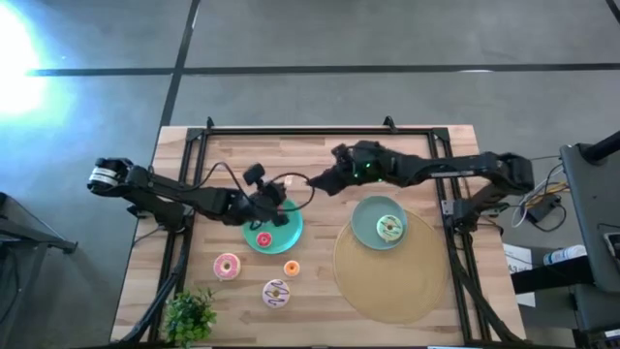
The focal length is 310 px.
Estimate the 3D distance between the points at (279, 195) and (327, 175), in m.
0.142
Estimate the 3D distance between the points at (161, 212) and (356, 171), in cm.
55.4
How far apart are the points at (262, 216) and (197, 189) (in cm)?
16.7
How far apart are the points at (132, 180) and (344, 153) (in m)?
0.485
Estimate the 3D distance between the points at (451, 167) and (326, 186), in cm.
28.7
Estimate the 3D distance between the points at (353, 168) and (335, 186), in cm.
8.5
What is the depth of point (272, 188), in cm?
79.5
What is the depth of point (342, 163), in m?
0.791
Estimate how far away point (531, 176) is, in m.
0.665
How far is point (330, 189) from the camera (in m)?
0.741
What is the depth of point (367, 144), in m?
0.719
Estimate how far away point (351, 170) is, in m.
0.790
